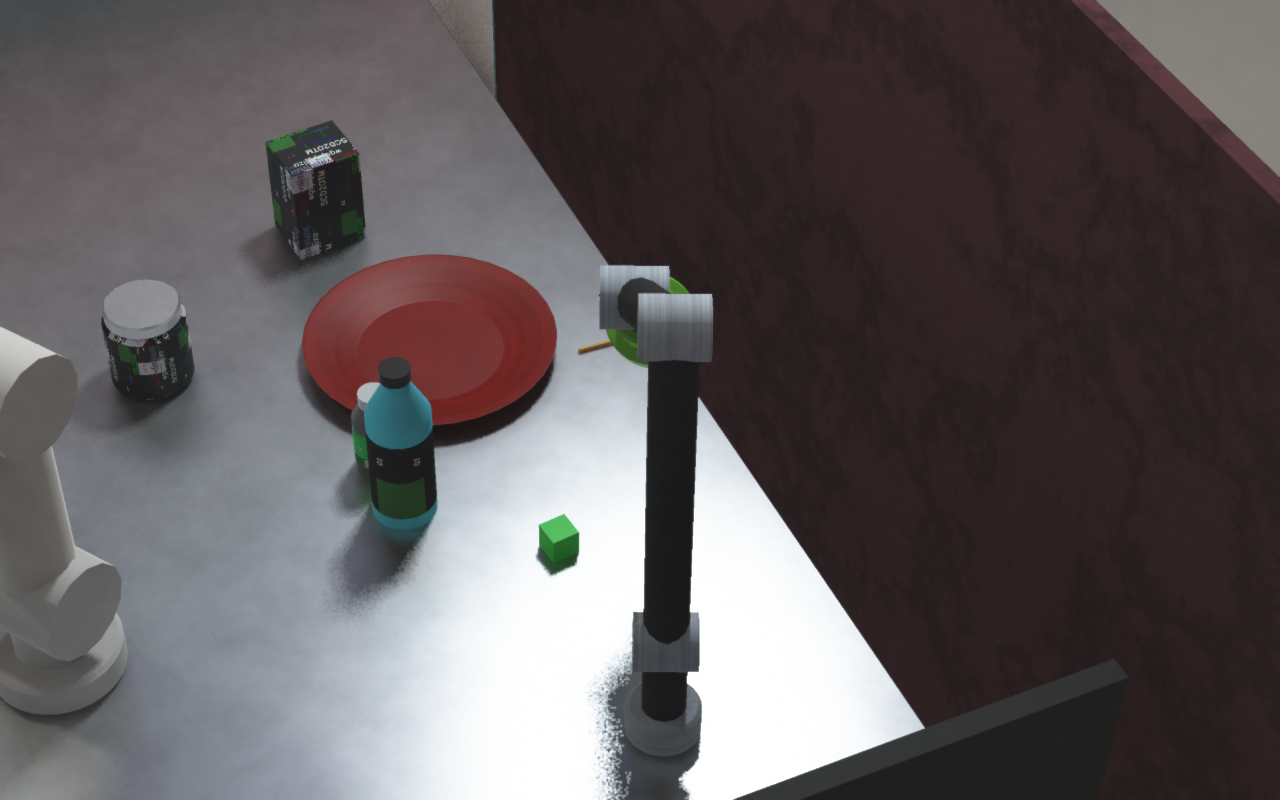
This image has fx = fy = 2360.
Estimate how far from the lens the box located at [316, 189] is. [cm] No need to be exact. About 253 cm.
Work out how far the plate located at [437, 326] is from the camera's viewpoint. [cm] No need to be exact. Its depth is about 250 cm.
Guess how far the block located at [559, 538] is from the lens. [cm] No need to be exact. It's 225 cm away.
What's the distance from my viewpoint to the spot at pixel [75, 690], in cm? No need to be exact. 210 cm or so.
In the actual world, the plate located at [437, 326] is how far from the bottle located at [400, 449], in cm? No need to be exact. I get 31 cm.
Work out how far the box located at [316, 189] is from the block located at [559, 538]. [cm] No need to be exact. About 53 cm, straight-line.
Estimate the camera's range to the bottle located at [400, 449]. [cm] No need to be exact. It's 221 cm away.
